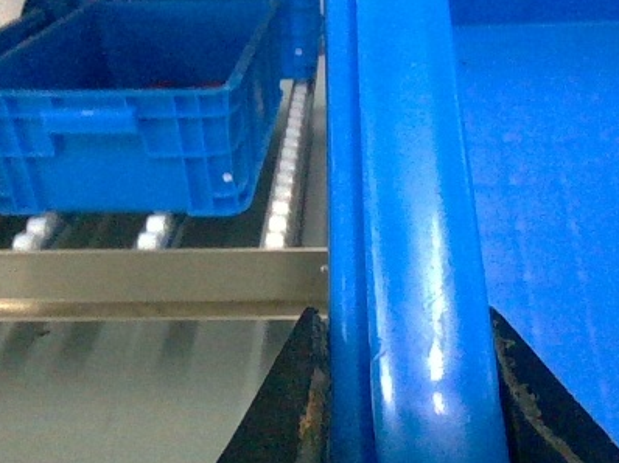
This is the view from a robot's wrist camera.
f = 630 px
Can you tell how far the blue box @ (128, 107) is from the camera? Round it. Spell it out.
sixty-six centimetres
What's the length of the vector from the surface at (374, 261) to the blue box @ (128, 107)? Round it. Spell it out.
sixty-two centimetres
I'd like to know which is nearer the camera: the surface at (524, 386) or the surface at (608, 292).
the surface at (524, 386)
